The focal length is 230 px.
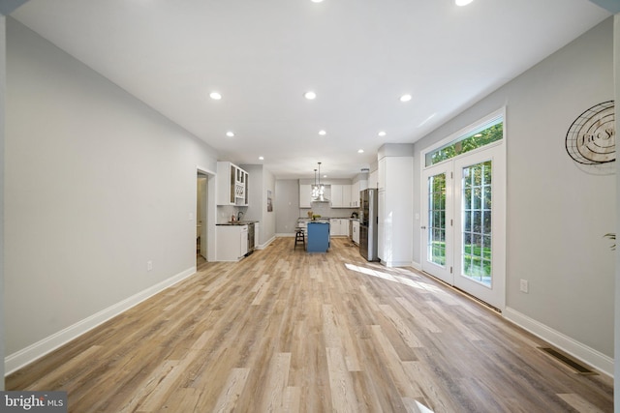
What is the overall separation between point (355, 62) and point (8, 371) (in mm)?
3744

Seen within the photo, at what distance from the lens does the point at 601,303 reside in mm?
1748

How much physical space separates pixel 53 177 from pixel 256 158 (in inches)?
182

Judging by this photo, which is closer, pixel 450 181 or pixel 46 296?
pixel 46 296

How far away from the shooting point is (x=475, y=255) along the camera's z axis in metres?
3.17

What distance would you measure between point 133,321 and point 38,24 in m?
2.76

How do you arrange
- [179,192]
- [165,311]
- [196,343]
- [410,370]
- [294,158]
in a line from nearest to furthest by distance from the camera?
[410,370] → [196,343] → [165,311] → [179,192] → [294,158]

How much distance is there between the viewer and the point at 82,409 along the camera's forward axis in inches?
53.9

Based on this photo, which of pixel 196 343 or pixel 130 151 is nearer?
pixel 196 343

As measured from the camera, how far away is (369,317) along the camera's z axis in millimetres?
2570

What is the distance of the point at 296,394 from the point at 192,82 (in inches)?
123

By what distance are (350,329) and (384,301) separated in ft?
3.08

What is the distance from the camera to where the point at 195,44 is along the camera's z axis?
2.02 metres

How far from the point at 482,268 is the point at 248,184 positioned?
617 centimetres

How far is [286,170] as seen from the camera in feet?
27.7

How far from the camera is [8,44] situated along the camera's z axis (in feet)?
5.57

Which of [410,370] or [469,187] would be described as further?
[469,187]

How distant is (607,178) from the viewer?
68.0 inches

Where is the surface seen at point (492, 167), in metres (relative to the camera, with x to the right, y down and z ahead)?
(2.26, -0.48, 2.83)

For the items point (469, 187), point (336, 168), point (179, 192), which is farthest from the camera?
point (336, 168)

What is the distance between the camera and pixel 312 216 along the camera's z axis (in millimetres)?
7609

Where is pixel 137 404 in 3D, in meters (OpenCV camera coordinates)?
(-1.06, 1.22, 1.40)

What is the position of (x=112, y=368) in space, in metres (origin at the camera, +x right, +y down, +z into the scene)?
(-1.49, 1.23, 1.74)
